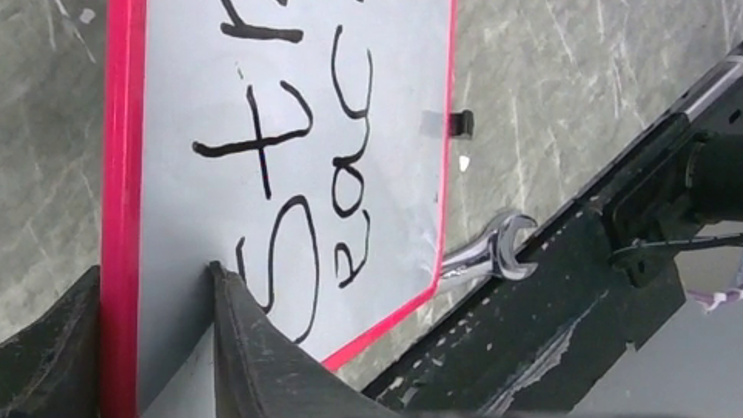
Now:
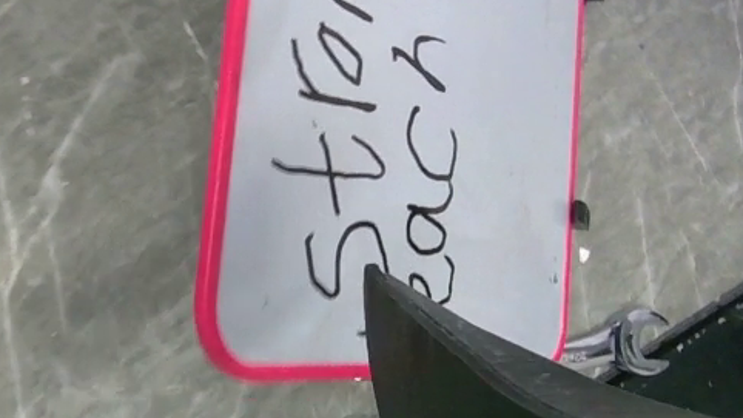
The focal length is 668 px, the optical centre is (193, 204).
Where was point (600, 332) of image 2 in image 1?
[478, 242]
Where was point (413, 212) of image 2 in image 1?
[338, 166]
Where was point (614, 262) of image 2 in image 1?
[490, 168]
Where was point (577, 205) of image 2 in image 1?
[464, 116]
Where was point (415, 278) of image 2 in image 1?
[339, 248]
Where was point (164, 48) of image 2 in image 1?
out of view
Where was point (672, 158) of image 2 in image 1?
[544, 51]
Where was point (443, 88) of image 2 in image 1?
out of view
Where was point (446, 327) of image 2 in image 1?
on the gripper
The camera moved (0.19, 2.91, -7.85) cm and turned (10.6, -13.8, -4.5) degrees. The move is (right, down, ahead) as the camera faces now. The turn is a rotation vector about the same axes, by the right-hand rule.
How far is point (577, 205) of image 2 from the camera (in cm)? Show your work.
Same point in image 1: (464, 116)
Lens distortion: small
With the camera's turn undone = (464, 116) rotated by (-10.6, 13.8, 4.5) degrees = (677, 268)
Parallax in x = 677 - 577 = 100 px
Pixels from centre = 677 - 193 = 484 px
Depth = (focal length × move right - pixels from centre × move ahead) / parallax = (668 × 0.19 - 484 × (-7.85)) / 100 = (126.92 - (-3799.4)) / 100 = 3926.32 / 100 = 39.3 cm
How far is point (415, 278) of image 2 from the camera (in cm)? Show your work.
Same point in image 1: (339, 248)
Lens distortion: small
With the camera's turn undone = (339, 248) rotated by (-10.6, 13.8, 4.5) degrees = (520, 405)
Parallax in y = 405 - 278 = 127 px
Pixels from centre = 405 - 204 = 201 px
Depth = (focal length × move down - pixels from centre × move ahead) / parallax = (668 × 2.91 - 201 × (-7.85)) / 127 = (1943.88 - (-1577.85)) / 127 = 3521.73 / 127 = 27.7 cm
